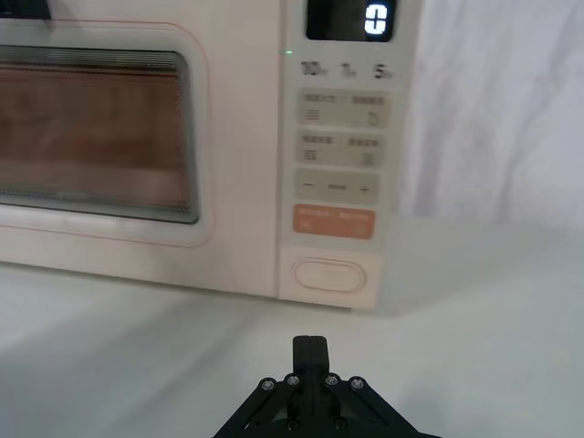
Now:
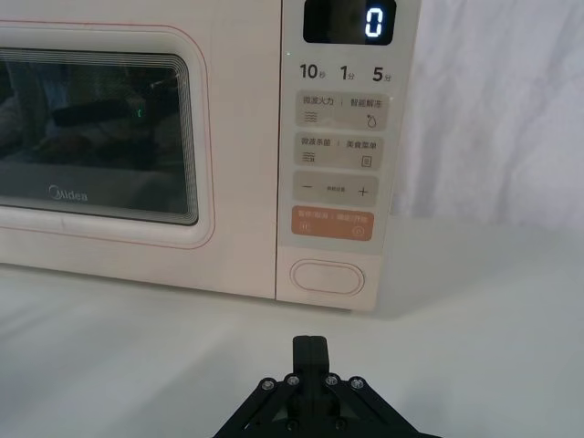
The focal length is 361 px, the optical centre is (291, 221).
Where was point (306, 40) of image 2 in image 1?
[307, 37]
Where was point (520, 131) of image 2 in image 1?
[521, 130]
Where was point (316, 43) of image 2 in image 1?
[317, 40]
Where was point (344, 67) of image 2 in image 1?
[346, 65]
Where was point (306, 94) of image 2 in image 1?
[307, 92]
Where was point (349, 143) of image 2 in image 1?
[351, 141]
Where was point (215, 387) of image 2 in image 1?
[216, 386]
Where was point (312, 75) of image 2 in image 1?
[313, 72]
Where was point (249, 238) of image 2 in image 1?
[250, 236]
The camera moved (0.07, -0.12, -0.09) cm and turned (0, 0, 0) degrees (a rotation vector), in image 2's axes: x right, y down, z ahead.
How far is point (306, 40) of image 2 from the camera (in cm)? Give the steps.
Same point in image 1: (307, 37)
Lens distortion: small
With the camera's turn undone = (307, 37) rotated by (0, 0, 0) degrees = (307, 37)
Shift in y = 37 − 40 = -3 px, too small to triangulate
Depth by eye ≈ 21.5 cm
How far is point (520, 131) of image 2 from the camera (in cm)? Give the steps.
Same point in image 1: (521, 130)
Lens distortion: small
With the camera's turn undone = (521, 130) rotated by (0, 0, 0) degrees = (521, 130)
Shift in x = 521 − 520 = 1 px, too small to triangulate
Depth by eye ≈ 51.0 cm
